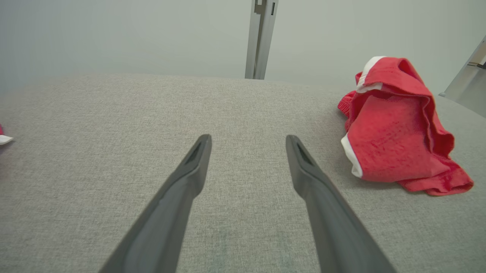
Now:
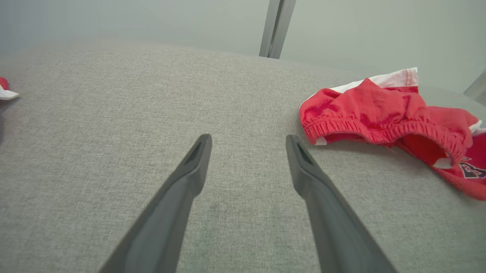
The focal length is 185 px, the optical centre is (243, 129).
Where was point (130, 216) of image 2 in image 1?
hidden
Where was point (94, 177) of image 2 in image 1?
[87, 214]
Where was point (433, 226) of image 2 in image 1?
[413, 231]
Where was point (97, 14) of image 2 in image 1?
[86, 49]
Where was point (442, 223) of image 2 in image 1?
[422, 227]
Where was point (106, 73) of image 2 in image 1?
[96, 110]
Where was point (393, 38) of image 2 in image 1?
[369, 48]
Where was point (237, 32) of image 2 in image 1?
[222, 55]
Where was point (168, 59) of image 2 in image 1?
[155, 91]
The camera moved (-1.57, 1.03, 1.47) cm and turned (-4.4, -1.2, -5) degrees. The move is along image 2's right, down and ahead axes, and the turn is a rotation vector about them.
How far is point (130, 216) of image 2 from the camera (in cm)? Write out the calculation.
Match in image 1: hidden, so can't triangulate
Depth by eye ≈ 13.0 cm
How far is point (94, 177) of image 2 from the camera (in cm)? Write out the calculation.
Match in image 1: (87, 214)
Lens distortion: too large to triangulate
Depth by eye ≈ 14.4 cm
